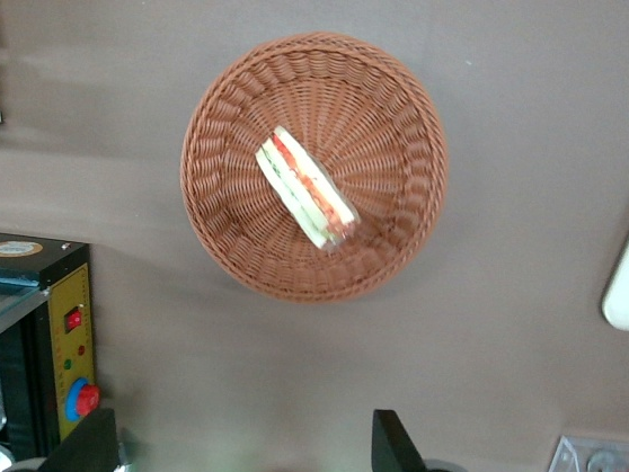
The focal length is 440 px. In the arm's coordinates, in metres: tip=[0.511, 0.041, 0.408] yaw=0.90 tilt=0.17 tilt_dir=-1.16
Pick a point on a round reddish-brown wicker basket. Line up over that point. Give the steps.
Round reddish-brown wicker basket: at (361, 113)
Going straight down, the gripper lands at: (295, 217)
Gap right in the picture ≈ 0.074 m
Gap up in the picture ≈ 0.120 m
Picture right, in the arm's axes = (cos(yaw), sin(yaw)) = (cos(0.90), sin(0.90)) = (0.622, 0.783)
Picture up, in the arm's axes = (-sin(yaw), cos(yaw)) = (-0.783, 0.622)
Move = gap right · picture right + gap up · picture up = 0.074 · (0.622, 0.783) + 0.120 · (-0.783, 0.622) = (-0.048, 0.133) m
New position = tip + move = (0.511, 0.041) + (-0.048, 0.133) = (0.463, 0.174) m
Length of the move = √((-0.048)² + 0.133²) = 0.141 m
Lined up already (within 0.02 m)? 0.141 ≥ 0.02, so no
